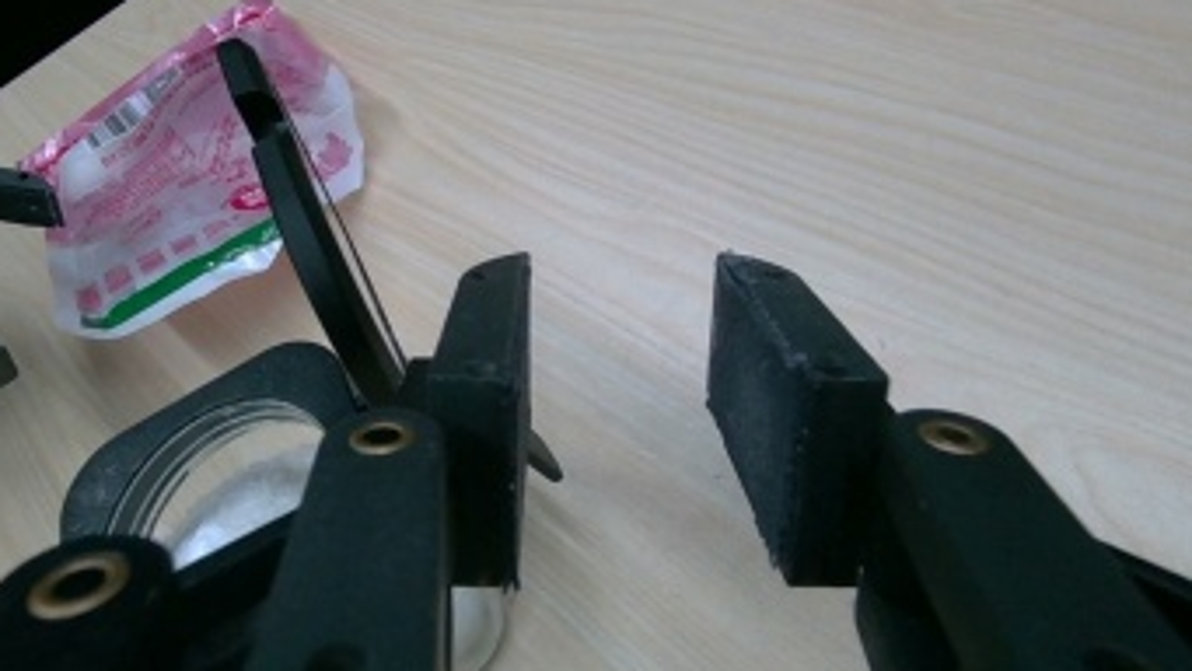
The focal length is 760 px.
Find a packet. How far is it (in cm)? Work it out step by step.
Position in the image: (166, 232)
Opposite edges: (52, 281), (336, 71)
Apparent span = √((336 − 52)² + (281 − 71)²) = 353 px
Actual span ≈ 15.3 cm
Depth = focal length × actual span / apparent span = 760 × 15.3 / 353 = 32.9 cm
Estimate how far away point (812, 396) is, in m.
0.073
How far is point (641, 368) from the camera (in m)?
0.255
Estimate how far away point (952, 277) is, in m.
0.248
